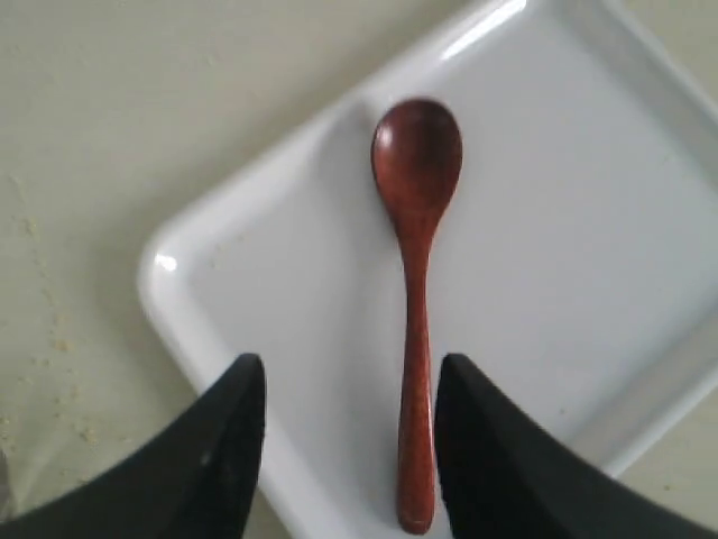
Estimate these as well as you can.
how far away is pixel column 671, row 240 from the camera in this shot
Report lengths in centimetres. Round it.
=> It's 25 cm away.
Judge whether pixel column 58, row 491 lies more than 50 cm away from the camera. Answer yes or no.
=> No.
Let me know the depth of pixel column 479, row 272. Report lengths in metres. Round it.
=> 0.25 m, roughly.
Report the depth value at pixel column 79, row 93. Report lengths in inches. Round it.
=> Roughly 11 in.
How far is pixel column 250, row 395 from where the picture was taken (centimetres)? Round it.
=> I'd say 10 cm.
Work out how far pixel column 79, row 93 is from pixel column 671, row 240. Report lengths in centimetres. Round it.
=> roughly 28 cm
